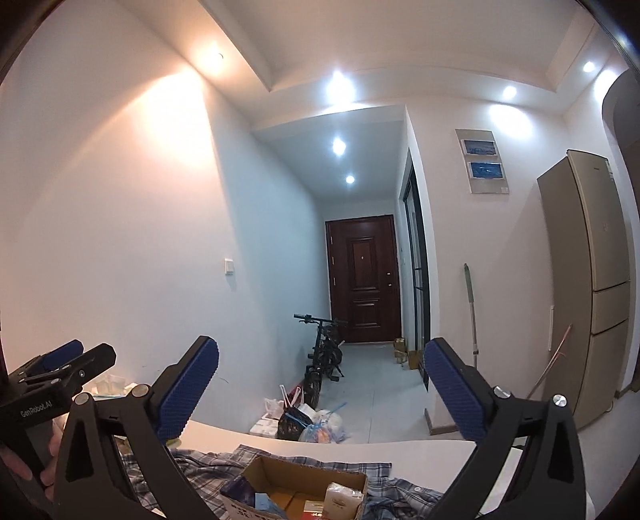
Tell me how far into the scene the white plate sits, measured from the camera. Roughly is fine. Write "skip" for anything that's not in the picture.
skip
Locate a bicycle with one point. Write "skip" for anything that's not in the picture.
(324, 360)
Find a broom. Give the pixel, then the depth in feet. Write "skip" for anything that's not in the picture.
(473, 319), 4 feet
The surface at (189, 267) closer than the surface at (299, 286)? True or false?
true
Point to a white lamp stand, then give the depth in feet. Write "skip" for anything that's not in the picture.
skip
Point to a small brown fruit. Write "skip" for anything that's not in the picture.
skip
